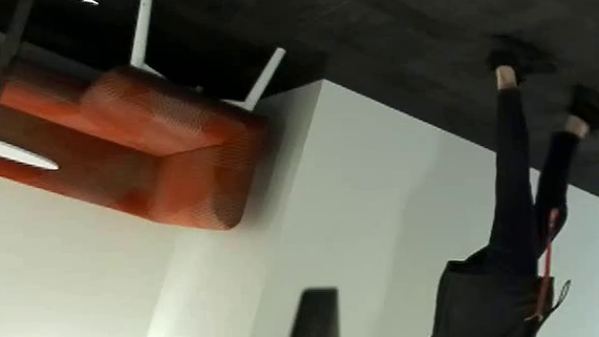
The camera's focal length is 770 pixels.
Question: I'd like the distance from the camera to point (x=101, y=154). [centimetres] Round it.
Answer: 471 centimetres.

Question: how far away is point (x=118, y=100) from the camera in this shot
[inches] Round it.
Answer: Somewhere near 148 inches.

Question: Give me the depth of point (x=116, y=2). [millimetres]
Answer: I'd say 3726 millimetres.

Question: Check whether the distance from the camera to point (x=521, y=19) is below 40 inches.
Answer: No

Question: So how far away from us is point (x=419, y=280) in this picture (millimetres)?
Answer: Point (x=419, y=280) sits about 4066 millimetres away.

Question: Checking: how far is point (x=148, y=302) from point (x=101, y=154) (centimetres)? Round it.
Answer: It comes to 97 centimetres.

